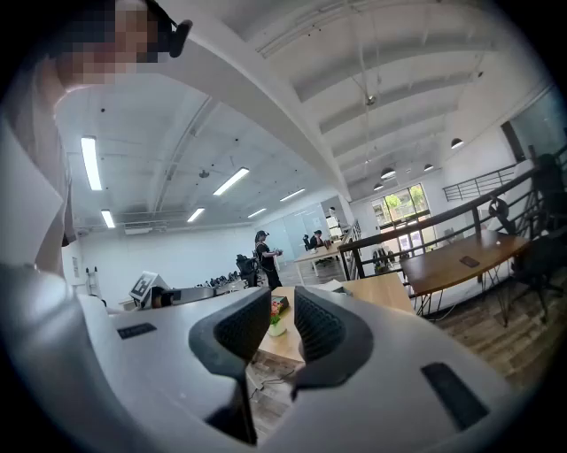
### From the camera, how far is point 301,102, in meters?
Around 2.072 m.

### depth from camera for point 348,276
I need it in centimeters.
Around 132.0 cm.

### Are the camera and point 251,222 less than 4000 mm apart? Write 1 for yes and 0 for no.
0

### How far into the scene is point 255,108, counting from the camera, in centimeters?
Around 70.6 cm.

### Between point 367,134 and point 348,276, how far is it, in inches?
Around 165.5 in.

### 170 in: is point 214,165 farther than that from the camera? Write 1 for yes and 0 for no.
0

